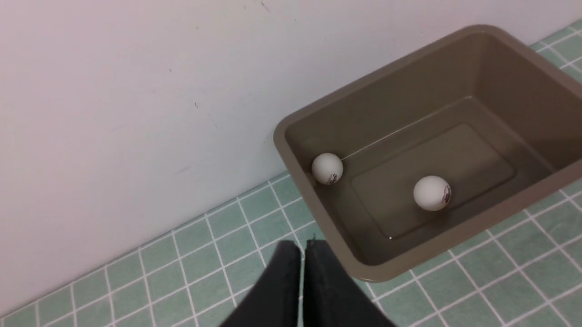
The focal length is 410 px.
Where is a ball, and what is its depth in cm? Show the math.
Location: (431, 192)
Endpoints: (432, 175), (432, 210)
Span in the image = 210 − 175 = 35 px
Actual span ≈ 3.9 cm
Distance from the camera = focal length × actual span / span in the image = 410 × 3.9 / 35 = 45.7 cm
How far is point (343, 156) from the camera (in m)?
0.550
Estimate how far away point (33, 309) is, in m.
0.523
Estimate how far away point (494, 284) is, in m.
0.421
